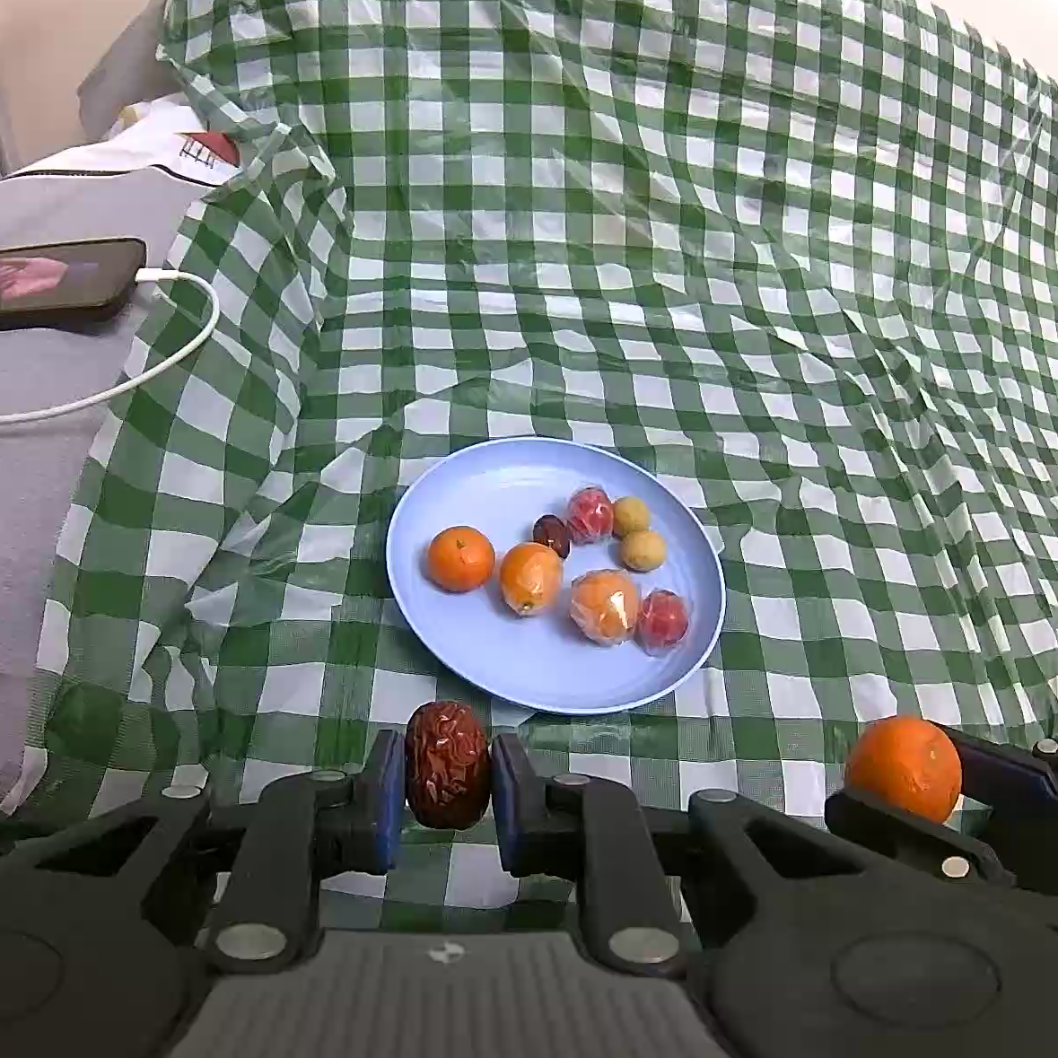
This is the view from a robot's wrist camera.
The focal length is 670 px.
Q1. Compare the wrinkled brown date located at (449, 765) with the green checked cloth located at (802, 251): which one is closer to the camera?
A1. wrinkled brown date

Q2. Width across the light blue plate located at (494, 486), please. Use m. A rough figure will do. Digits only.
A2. 0.20

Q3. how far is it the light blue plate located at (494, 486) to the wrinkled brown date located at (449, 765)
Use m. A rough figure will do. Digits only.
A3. 0.31

